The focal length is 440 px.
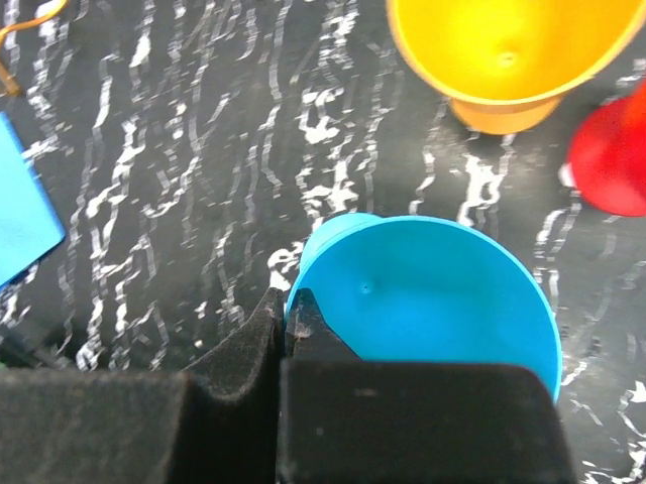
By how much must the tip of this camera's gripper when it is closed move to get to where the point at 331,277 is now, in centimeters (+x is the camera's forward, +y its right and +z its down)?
(2.3, 1.5, -0.5)

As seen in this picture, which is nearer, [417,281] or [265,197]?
[417,281]

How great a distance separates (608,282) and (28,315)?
22.71 inches

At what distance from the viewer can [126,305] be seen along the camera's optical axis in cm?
44.4

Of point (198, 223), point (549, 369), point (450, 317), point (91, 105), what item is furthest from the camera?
point (91, 105)

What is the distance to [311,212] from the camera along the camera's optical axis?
0.36 metres

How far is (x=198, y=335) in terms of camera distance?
1.367ft

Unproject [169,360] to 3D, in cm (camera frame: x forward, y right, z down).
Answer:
(43.4, -15.5, 11.9)

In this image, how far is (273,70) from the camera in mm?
357

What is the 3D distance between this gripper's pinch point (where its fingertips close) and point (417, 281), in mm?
57

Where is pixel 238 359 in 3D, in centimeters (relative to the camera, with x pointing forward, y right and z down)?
(8.4, -1.6, 2.3)

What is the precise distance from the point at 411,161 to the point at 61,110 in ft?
1.19

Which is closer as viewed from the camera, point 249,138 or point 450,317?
point 450,317

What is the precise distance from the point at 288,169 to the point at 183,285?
155mm

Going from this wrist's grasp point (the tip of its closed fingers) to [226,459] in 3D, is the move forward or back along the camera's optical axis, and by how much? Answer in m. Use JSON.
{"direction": "back", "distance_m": 0.097}

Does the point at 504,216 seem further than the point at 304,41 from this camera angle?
No

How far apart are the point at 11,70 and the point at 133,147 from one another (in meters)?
0.19

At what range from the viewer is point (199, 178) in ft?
1.29

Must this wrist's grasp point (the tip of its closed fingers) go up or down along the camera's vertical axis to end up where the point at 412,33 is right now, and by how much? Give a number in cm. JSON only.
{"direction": "up", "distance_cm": 10.0}

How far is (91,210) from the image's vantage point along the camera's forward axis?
0.45 metres

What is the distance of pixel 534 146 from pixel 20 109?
504 mm

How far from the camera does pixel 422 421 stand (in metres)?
0.03

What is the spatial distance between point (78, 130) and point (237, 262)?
0.22 m

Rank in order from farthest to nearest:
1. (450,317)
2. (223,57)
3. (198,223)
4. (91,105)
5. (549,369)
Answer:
(91,105) → (198,223) → (223,57) → (450,317) → (549,369)

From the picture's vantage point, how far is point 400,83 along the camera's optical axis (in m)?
0.32

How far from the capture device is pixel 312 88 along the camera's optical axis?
0.35 meters

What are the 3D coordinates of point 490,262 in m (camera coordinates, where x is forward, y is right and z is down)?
(0.146, 0.055, 0.007)
